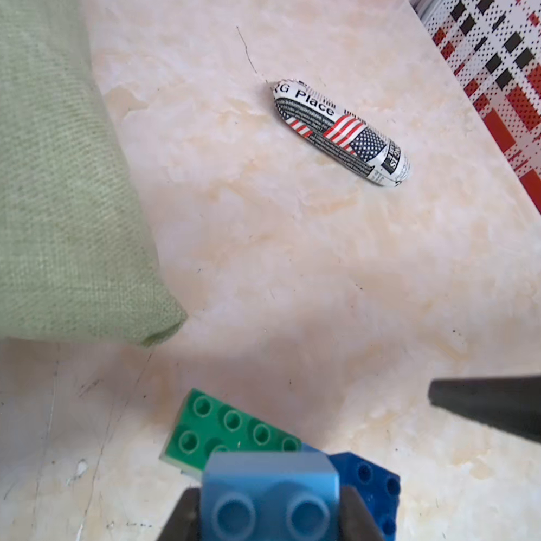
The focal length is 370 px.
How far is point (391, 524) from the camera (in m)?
0.18
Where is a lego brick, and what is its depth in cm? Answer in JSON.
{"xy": [270, 495], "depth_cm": 8.0}
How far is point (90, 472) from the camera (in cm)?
21.5
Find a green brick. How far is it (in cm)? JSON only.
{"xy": [216, 427], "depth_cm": 17.5}
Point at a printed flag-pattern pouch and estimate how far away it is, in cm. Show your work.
Position in the image: (332, 127)
Edges: (272, 87), (405, 178)
Size in pixels = √((405 − 272)² + (178 − 87)²) = 161 px
Real size ≈ 15.8 cm
Distance from the camera = focal length × real size ÷ size in pixels = 370 × 15.8 ÷ 161 = 36.3 cm
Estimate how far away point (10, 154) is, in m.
0.14
